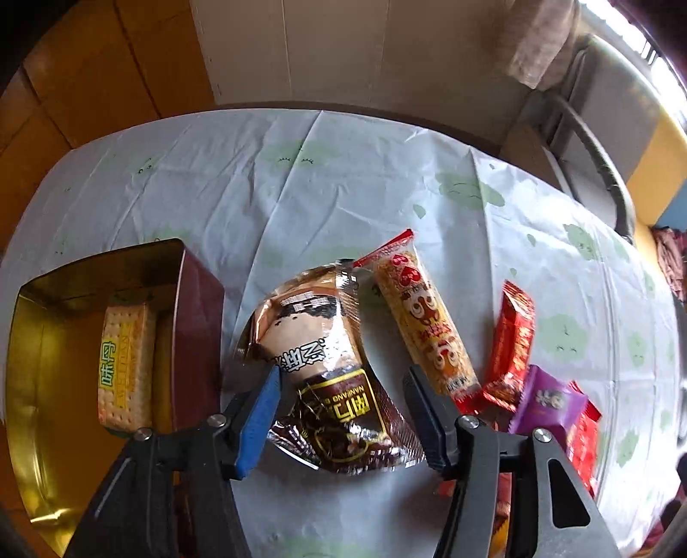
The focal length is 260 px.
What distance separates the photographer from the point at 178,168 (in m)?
0.215

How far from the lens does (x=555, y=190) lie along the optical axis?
0.716 feet

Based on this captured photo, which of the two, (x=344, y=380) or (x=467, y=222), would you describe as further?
(x=467, y=222)

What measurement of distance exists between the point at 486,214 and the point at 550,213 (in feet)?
0.327

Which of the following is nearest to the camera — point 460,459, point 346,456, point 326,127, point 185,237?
point 460,459

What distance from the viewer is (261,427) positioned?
0.278 feet

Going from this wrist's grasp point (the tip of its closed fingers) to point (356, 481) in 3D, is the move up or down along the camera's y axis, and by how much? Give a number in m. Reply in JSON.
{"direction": "down", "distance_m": 0.070}

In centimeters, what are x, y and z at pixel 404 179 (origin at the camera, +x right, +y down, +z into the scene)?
(5.4, -10.2, 20.3)

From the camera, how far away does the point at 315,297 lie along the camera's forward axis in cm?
13.2

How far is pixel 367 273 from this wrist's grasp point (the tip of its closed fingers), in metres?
0.067

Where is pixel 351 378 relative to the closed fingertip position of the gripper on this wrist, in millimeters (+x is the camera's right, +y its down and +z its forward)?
(5, 1, -14)

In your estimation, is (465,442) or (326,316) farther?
(326,316)

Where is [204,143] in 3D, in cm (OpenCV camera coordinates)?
(-15.2, -17.4, 22.7)

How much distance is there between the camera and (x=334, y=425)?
111 mm

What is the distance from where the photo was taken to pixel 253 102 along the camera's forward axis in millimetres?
967

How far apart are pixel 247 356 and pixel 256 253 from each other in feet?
0.253

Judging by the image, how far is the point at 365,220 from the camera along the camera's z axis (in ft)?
0.608

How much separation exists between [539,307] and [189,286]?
240 millimetres

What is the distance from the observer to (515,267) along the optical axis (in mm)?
176

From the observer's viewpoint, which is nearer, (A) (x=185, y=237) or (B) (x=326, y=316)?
(B) (x=326, y=316)

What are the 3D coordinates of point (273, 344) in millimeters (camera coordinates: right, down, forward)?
(-31, 21, 120)

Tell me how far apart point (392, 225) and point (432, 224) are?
32mm

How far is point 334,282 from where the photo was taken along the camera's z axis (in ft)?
0.453

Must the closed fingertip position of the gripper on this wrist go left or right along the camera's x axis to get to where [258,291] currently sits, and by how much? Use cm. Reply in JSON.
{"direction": "left", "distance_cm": 5.3}

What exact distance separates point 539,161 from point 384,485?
1.008 metres

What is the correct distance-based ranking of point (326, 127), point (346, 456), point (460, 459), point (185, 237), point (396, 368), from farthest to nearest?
point (326, 127) > point (185, 237) > point (396, 368) > point (346, 456) > point (460, 459)
